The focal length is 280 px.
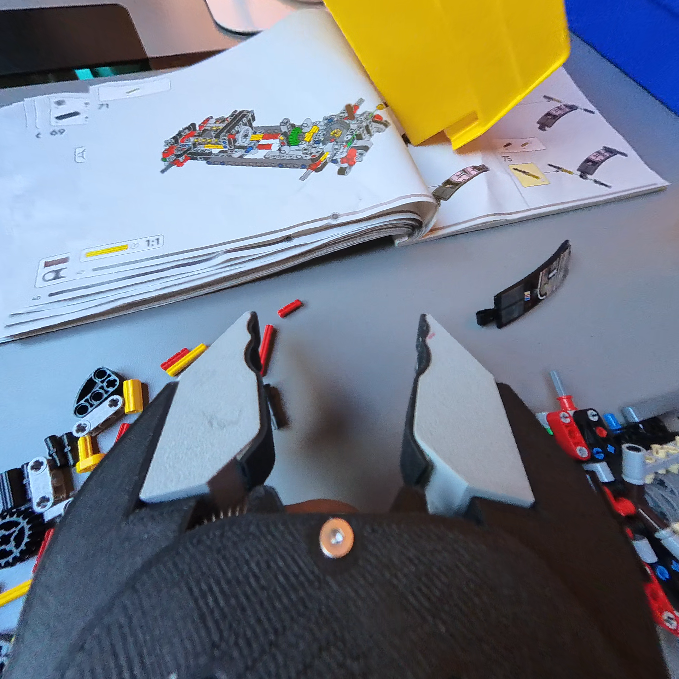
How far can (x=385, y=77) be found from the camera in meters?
0.21

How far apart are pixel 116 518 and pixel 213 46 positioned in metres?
0.39

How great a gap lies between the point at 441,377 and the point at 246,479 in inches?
2.49

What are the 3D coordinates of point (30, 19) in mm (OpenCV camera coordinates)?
(-278, -288, 256)

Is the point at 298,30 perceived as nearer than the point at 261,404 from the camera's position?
No

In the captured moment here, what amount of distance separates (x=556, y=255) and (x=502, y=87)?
123 mm

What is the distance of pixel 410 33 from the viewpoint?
0.18 m

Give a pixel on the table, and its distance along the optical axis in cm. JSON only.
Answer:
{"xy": [367, 279], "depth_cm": 19.2}

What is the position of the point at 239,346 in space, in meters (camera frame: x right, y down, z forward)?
(-0.037, 0.003, 0.104)

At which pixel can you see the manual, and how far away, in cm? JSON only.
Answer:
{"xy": [205, 191], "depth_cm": 18.1}

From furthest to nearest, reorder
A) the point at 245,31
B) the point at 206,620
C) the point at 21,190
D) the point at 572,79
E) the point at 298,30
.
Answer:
the point at 572,79, the point at 245,31, the point at 298,30, the point at 21,190, the point at 206,620

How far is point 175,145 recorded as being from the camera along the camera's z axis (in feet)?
0.65

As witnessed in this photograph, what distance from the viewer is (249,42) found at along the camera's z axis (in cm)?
23.2

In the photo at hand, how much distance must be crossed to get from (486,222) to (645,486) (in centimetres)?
18.2

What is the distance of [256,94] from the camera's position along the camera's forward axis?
213 mm

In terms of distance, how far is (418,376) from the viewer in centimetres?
10.1

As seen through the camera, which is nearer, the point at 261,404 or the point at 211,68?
the point at 261,404

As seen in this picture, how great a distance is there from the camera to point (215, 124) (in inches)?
8.07

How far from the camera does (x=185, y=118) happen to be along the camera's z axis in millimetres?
209

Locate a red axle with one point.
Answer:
(266,345)
